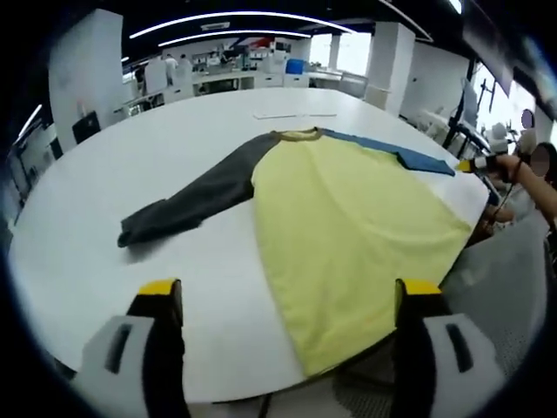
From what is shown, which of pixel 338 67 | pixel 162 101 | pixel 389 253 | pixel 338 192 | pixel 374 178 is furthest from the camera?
pixel 338 67

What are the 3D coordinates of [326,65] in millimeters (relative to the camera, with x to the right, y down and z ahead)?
(1430, -4925, 5025)

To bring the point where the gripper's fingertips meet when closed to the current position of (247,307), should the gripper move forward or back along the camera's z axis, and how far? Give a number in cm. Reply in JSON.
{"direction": "forward", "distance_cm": 3.2}

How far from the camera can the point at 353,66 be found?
4232 mm

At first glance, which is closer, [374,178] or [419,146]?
[374,178]

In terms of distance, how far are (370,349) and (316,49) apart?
23.781 ft

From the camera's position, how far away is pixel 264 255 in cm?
20.1

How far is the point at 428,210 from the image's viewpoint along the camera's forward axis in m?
0.268

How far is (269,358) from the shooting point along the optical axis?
12.1 centimetres

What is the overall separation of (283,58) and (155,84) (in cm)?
176.0

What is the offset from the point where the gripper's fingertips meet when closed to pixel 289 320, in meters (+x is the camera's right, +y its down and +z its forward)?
(0.005, 0.060, 0.025)

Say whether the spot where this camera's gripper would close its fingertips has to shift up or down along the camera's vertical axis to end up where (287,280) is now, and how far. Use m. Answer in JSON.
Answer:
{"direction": "down", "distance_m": 0.029}

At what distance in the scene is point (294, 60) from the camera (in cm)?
208.4

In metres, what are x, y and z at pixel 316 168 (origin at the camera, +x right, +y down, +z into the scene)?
(0.054, -0.065, 0.325)

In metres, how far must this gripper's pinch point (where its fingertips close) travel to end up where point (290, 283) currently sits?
0.063

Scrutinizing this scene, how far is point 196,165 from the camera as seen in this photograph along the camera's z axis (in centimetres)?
32.4

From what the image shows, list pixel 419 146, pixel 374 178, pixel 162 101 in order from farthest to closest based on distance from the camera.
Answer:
pixel 162 101 > pixel 419 146 > pixel 374 178

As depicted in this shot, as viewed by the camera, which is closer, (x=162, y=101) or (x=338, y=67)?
(x=162, y=101)

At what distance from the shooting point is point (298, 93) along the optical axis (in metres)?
0.873

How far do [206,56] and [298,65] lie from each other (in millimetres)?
4138

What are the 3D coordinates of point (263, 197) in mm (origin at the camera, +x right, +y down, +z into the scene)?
(-33, -11, 259)

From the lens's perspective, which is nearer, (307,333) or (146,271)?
(307,333)

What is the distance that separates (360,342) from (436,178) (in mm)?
448

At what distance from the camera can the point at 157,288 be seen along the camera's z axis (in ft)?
0.245

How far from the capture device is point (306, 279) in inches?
7.15

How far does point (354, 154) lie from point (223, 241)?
325 millimetres

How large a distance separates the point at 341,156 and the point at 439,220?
0.798 ft
